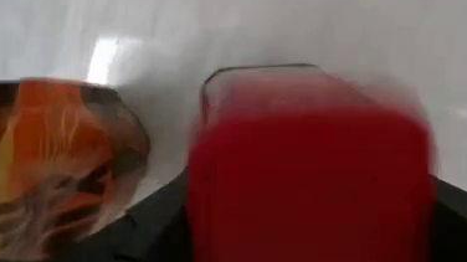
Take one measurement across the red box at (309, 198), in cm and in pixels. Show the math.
Real size ≈ 4.8 cm
Edges: (189, 198), (435, 198)
Size in the image = 435 - 189 = 246 px
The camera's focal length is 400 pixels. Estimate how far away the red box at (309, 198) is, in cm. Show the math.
Distance from the camera = focal length × real size / size in the image = 400 × 4.8 / 246 = 7.8 cm
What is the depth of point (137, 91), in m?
0.15
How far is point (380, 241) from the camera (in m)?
0.08
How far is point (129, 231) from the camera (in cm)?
6.7
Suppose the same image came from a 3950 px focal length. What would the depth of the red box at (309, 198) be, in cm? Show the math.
Distance from the camera = focal length × real size / size in the image = 3950 × 4.8 / 246 = 77.1 cm
